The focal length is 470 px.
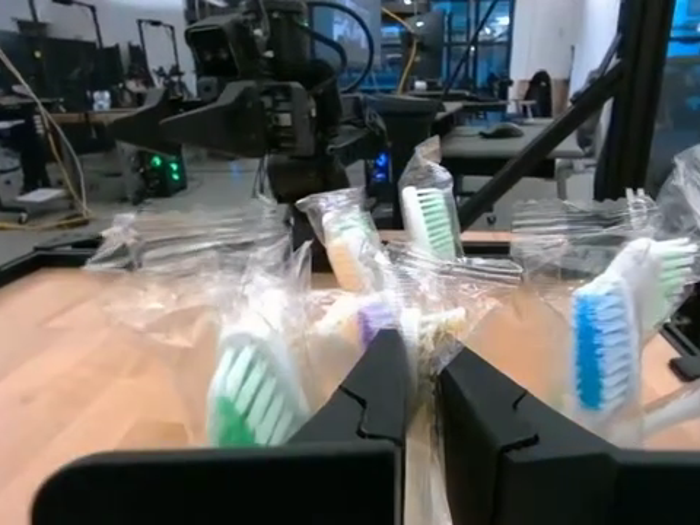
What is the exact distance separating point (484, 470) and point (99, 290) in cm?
53.6

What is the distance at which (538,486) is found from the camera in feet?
0.155

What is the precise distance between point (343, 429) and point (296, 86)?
0.355 m

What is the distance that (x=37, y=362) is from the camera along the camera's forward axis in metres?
0.394

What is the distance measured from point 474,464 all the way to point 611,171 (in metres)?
0.529

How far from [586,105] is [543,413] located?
522 millimetres

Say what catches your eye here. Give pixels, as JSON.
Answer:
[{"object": "brush heads", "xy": [610, 328]}]

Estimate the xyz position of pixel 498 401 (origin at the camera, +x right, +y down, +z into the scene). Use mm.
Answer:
(22, 21, 70)

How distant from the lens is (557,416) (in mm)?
64

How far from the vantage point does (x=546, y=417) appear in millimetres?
64

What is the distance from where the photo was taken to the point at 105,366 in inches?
15.08

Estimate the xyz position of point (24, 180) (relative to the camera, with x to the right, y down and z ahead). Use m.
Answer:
(-2.723, -0.689, 4.064)

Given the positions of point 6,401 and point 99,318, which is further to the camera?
point 99,318

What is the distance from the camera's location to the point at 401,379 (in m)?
0.080

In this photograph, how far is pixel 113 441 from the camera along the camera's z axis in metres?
0.306

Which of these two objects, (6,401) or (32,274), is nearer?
(6,401)

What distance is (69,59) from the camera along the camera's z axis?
13.374 ft
